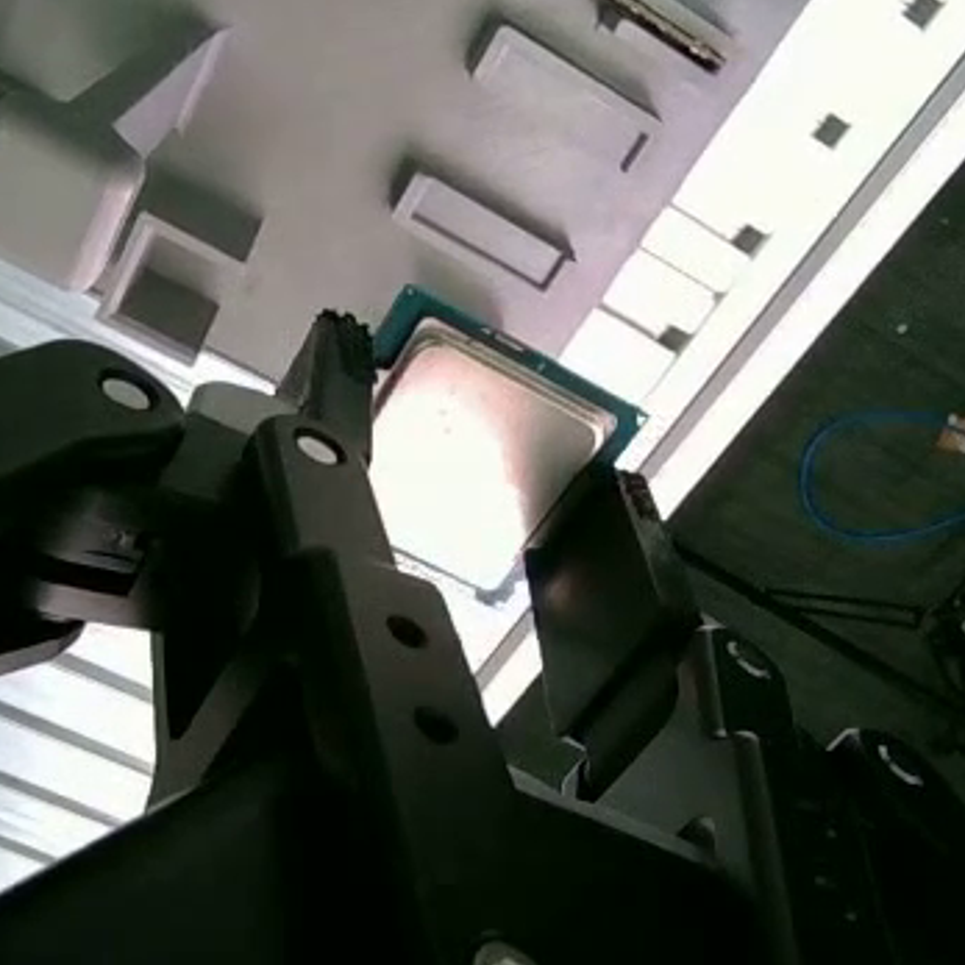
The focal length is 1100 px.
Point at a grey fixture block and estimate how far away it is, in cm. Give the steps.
Pixel: (568, 104)
Opposite edges: (481, 50), (644, 151)
Apparent span = √((644 − 481)² + (151 − 50)²) = 192 px
True span ≈ 5.7 cm
Depth = focal length × true span ÷ apparent span = 1100 × 5.7 ÷ 192 = 32.7 cm
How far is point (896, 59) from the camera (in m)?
0.324
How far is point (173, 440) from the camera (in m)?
0.110
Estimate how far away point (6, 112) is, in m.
0.200
